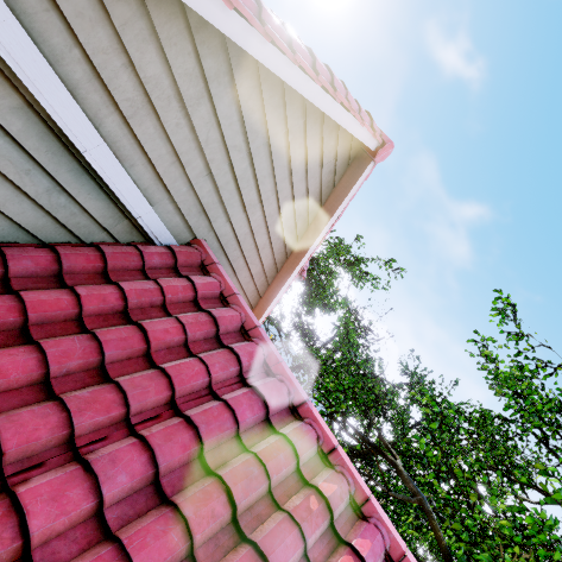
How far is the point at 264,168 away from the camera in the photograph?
467 centimetres

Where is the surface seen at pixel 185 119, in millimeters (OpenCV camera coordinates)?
(-858, -1466, 3509)

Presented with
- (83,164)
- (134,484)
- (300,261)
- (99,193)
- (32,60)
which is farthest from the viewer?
(300,261)

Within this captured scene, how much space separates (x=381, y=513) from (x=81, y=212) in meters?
4.17

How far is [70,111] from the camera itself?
284cm

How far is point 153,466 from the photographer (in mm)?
2861

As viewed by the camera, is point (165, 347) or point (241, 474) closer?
point (241, 474)

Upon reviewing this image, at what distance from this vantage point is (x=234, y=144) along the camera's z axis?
408 cm

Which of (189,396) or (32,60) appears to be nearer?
(32,60)

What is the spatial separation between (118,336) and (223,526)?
1.78 meters

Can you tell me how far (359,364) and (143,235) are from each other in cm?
742

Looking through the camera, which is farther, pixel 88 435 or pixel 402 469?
pixel 402 469

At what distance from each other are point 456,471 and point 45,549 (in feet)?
17.8

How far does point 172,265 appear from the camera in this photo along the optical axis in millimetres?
4534

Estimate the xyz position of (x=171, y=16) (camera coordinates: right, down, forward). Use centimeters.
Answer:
(-77, -188, 276)

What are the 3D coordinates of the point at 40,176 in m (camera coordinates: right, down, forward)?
(-1.95, -0.85, 3.18)

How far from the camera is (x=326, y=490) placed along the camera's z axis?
3.53 m

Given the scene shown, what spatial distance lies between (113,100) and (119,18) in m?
0.59

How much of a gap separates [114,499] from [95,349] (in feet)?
3.85

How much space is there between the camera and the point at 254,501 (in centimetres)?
316

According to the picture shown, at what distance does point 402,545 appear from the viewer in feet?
11.8

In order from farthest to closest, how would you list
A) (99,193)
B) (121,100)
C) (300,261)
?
(300,261), (99,193), (121,100)

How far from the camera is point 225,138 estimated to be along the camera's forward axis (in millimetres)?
3932
